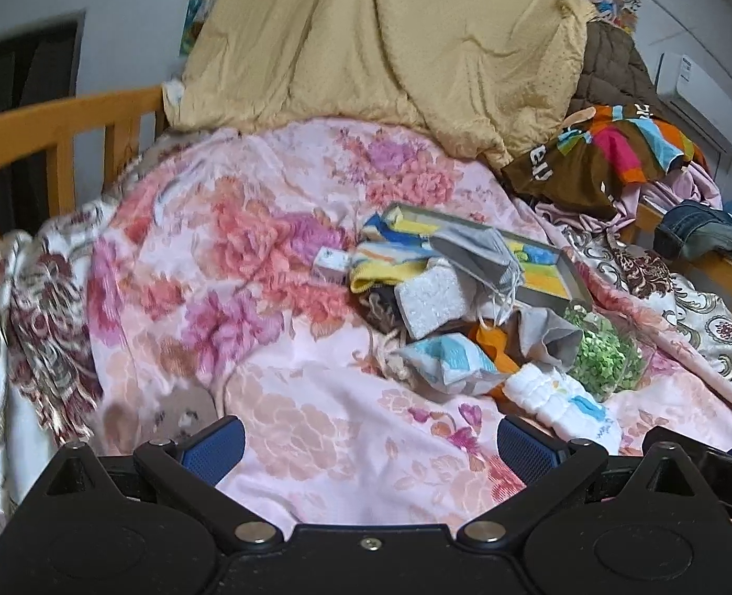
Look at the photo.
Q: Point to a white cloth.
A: (566,401)
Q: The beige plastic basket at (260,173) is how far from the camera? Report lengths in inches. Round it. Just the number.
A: no beige plastic basket visible
